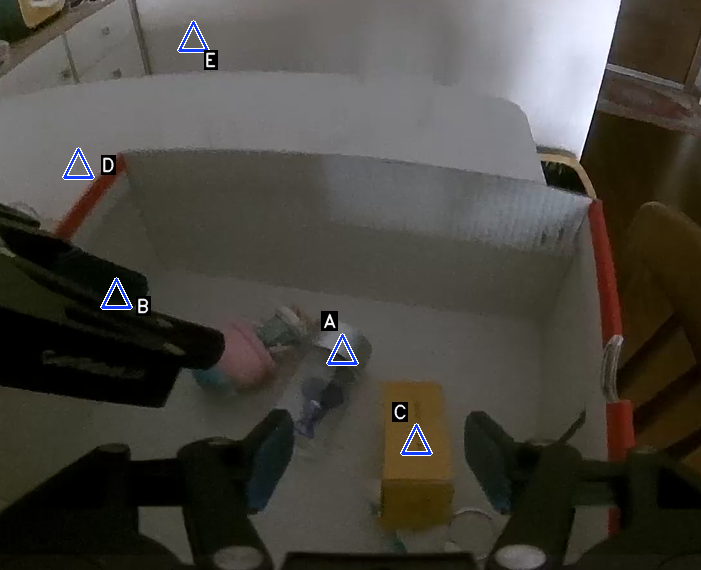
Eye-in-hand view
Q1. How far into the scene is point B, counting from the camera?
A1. 20.9 cm

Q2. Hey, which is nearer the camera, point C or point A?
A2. point C

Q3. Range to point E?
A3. 114.7 cm

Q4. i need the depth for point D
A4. 46.0 cm

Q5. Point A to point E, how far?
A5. 123.0 cm

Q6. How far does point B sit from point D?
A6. 34.4 cm

